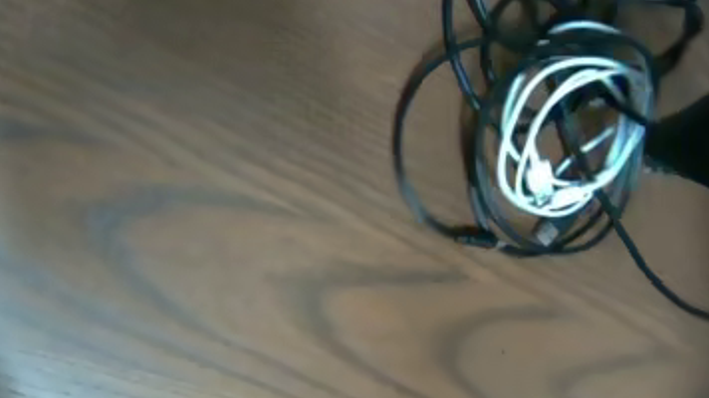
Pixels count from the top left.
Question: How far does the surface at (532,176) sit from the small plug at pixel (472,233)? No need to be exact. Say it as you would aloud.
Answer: Five centimetres

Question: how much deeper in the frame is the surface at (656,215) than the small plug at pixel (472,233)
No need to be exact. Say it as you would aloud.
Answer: Eight centimetres

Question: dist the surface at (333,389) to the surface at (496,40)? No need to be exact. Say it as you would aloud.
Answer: Twenty-two centimetres

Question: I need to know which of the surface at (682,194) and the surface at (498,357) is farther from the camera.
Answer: The surface at (682,194)

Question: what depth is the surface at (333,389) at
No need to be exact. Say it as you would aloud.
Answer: Thirty-four centimetres

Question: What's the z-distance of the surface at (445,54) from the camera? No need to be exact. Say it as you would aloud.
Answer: Thirty-seven centimetres

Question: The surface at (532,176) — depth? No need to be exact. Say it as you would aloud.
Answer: Thirty-nine centimetres

